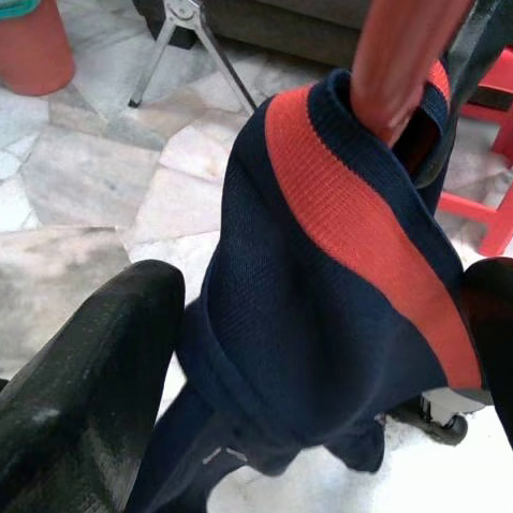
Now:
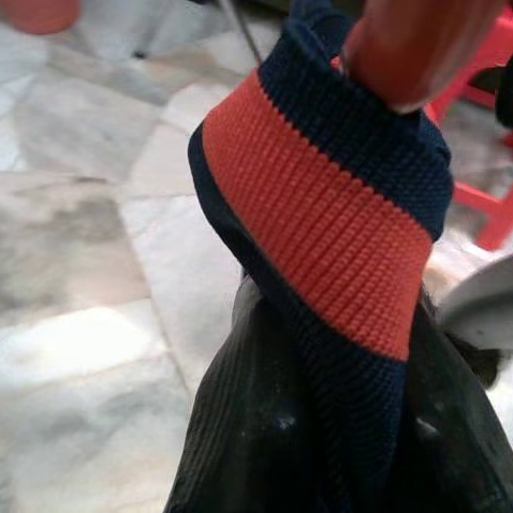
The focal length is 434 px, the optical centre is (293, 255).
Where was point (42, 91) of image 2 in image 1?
[45, 149]
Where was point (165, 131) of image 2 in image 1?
[165, 174]
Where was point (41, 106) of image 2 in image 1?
[45, 164]
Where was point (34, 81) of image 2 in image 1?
[37, 140]
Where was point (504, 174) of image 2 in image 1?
[498, 181]
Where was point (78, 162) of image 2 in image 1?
[85, 213]
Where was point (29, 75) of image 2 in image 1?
[32, 135]
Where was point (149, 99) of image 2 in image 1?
[147, 145]
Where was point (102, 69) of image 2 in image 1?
[100, 121]
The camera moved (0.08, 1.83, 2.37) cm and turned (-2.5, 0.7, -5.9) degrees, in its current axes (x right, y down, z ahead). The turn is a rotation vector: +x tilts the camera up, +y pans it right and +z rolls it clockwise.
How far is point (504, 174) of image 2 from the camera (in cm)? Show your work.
Match in image 1: (498, 181)
Lens distortion: small
Without the rotation = (498, 181) rotated by (2.5, -0.7, 5.9) degrees = (501, 183)
Shift in y = 183 - 174 = 9 px, too small to triangulate
Depth by eye ≈ 106.8 cm
